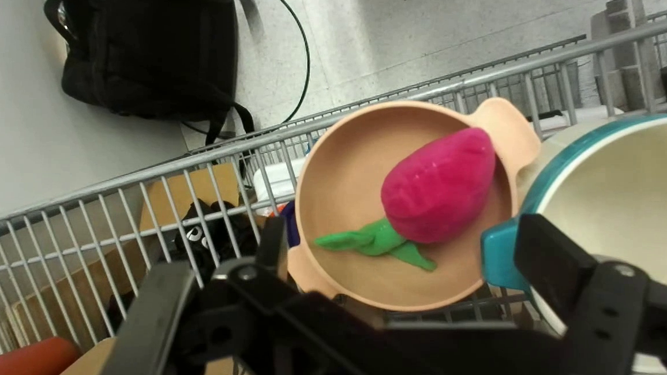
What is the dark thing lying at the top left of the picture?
It is a black bag with straps.
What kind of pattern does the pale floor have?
Fine speckles
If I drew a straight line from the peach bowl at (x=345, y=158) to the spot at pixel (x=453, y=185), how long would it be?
approx. 3.0 inches
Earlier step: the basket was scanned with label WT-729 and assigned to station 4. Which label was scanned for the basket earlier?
The basket's scanned label was WT-729.
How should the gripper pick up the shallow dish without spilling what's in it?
Grip a side handle and keep it level
